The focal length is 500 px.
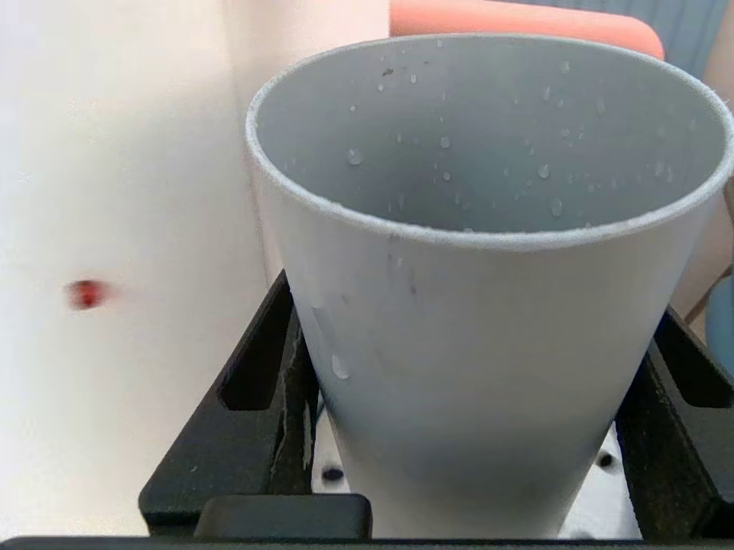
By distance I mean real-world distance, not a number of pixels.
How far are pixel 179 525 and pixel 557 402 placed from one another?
54 mm

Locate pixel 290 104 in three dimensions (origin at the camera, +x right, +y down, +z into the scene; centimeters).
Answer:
(-1.3, -3.0, 9.0)

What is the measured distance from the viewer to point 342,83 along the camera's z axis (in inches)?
3.94

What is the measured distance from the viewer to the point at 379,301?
0.203 feet

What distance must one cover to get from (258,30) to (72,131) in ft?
0.151

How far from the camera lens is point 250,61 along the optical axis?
0.119 meters

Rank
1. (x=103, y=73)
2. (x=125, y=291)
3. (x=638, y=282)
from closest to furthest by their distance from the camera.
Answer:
(x=638, y=282) < (x=103, y=73) < (x=125, y=291)

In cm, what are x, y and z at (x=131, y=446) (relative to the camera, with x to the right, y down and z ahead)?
(-7.3, 5.4, 16.1)

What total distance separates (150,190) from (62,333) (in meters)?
0.045

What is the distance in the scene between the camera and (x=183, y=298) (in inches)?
5.32

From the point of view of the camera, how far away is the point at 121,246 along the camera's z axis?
12.2 cm

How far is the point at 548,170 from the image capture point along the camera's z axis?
11.1 cm

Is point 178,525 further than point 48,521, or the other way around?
point 48,521

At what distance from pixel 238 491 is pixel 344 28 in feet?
0.422

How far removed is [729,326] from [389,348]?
3.266 feet

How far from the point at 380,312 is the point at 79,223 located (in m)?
0.085

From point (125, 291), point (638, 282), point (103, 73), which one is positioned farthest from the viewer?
point (125, 291)

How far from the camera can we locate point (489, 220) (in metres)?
0.124

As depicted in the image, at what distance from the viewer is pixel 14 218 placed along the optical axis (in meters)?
0.112

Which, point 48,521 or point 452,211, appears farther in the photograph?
point 48,521

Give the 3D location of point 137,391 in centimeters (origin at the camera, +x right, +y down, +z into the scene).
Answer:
(-6.5, 3.3, 14.8)

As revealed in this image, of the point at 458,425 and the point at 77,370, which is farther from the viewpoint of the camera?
the point at 77,370

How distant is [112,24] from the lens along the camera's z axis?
0.101m
